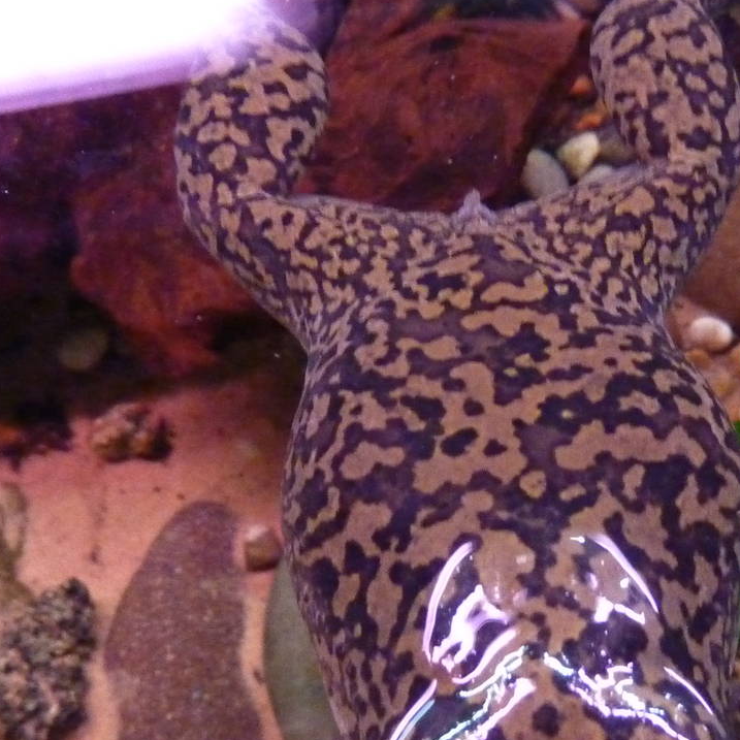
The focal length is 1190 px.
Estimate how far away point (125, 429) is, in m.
0.334
